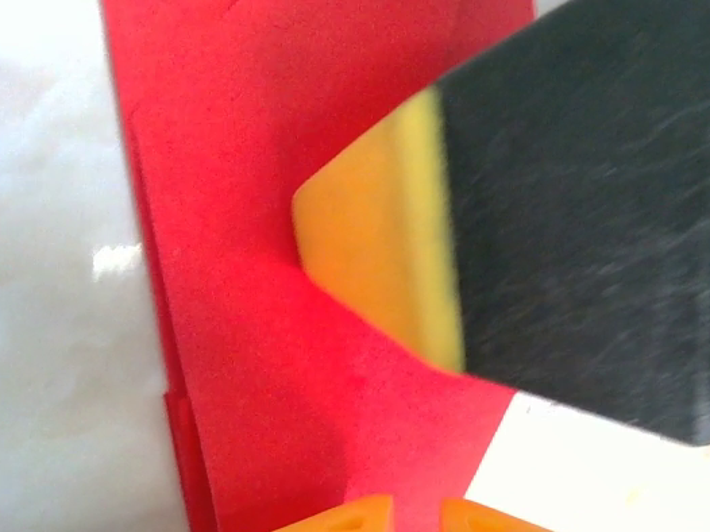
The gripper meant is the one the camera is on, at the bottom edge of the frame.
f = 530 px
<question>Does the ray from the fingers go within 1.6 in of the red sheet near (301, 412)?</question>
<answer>Yes.</answer>
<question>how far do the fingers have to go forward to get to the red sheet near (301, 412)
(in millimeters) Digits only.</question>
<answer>12</answer>
